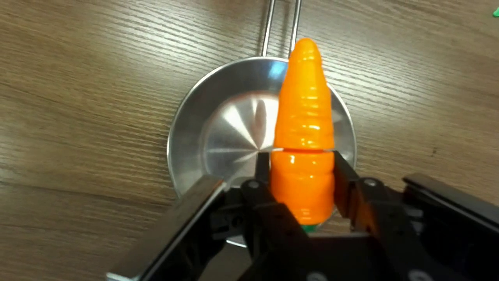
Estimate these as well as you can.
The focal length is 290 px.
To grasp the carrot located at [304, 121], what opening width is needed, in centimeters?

Approx. 3.0 cm.

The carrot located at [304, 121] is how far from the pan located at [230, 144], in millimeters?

Approx. 100 mm.

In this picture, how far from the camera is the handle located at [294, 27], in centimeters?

Approx. 23.6 cm.

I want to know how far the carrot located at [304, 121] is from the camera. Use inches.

Approx. 5.6 in.

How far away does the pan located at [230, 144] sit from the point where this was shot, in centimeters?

Approx. 23.2 cm.

